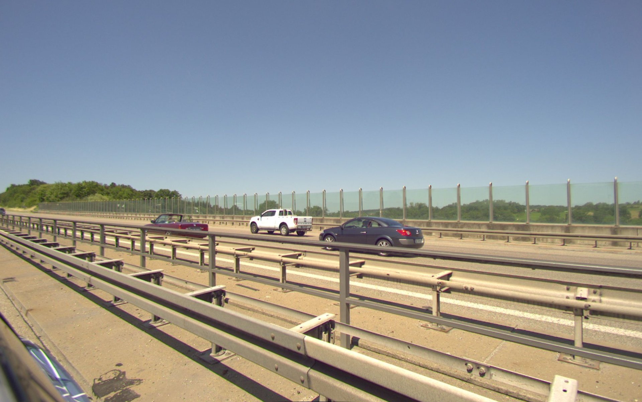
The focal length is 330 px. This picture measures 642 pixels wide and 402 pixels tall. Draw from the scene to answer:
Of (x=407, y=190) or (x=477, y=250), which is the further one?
(x=407, y=190)

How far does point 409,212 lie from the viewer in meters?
24.9

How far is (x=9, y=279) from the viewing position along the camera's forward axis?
6470 mm

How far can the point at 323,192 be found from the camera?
30.5m

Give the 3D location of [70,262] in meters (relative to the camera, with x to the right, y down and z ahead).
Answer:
(-3.89, 0.95, 5.27)

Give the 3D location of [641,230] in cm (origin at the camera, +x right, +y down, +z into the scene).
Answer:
(1610, 145, 1651)

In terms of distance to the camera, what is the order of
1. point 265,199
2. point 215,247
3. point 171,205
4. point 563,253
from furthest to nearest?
point 171,205, point 265,199, point 563,253, point 215,247

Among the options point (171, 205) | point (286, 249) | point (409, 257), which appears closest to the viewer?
point (409, 257)

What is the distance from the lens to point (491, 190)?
2123 centimetres

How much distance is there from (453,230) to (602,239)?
465 inches

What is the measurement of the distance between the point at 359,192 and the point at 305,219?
8.17m

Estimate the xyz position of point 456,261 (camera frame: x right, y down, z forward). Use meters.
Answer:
(4.53, 1.93, 10.71)

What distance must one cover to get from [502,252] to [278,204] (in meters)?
23.4

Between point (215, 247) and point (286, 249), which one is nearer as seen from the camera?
point (215, 247)

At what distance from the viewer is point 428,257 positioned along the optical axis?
11.7 meters

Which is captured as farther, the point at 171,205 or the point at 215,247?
the point at 171,205

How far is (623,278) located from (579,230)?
39.8 ft

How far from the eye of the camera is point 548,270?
9.26 m

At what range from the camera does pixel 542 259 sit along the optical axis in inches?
482

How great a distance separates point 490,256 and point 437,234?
3364mm

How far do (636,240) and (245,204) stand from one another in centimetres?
3280

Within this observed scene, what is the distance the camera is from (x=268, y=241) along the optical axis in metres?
17.6

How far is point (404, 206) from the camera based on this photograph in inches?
990
